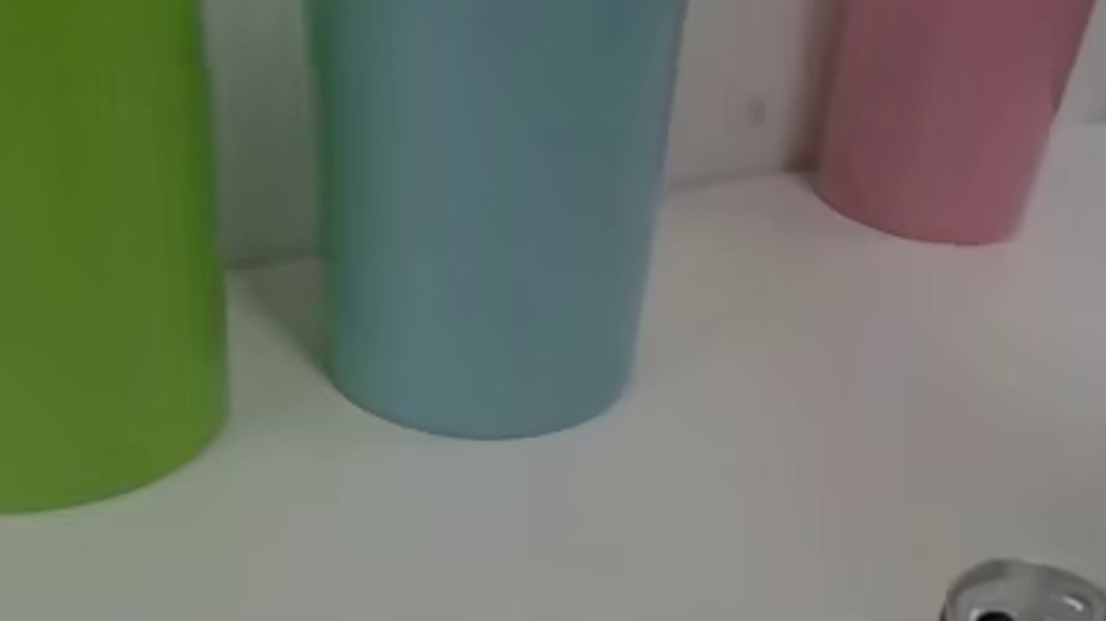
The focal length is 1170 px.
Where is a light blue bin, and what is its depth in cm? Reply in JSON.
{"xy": [495, 81], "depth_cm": 43.0}
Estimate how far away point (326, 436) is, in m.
0.52
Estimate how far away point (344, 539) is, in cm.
45.8
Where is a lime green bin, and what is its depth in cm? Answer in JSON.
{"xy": [93, 291], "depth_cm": 41.1}
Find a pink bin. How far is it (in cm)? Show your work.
Position in the image: (965, 10)
Edges: (842, 23), (1068, 68)
Size in the image = √((1068 − 842)² + (68 − 23)²) = 230 px
Real size ≈ 14.7 cm
Distance = focal length × real size / size in the image = 1170 × 14.7 / 230 = 74.8 cm
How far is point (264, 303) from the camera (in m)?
0.61
